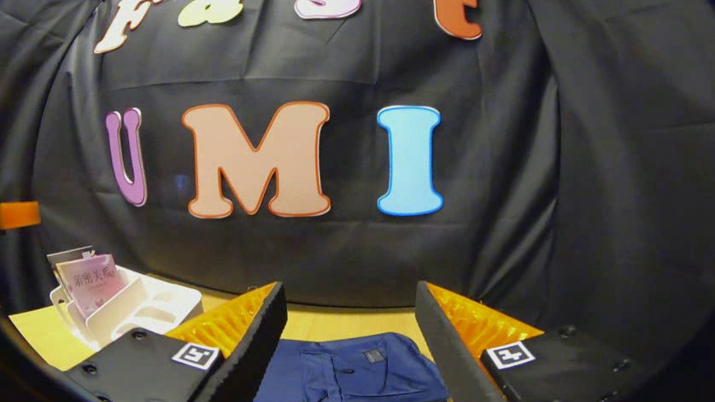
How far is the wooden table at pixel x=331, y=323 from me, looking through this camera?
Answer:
69.8 centimetres
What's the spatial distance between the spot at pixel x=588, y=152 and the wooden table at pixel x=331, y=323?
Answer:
91.0 centimetres
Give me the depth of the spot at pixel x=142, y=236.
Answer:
69.1 centimetres
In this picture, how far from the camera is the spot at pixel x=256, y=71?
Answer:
59.6 centimetres
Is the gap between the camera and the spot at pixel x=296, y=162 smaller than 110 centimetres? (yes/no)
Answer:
yes
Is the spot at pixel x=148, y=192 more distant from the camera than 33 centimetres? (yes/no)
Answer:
yes
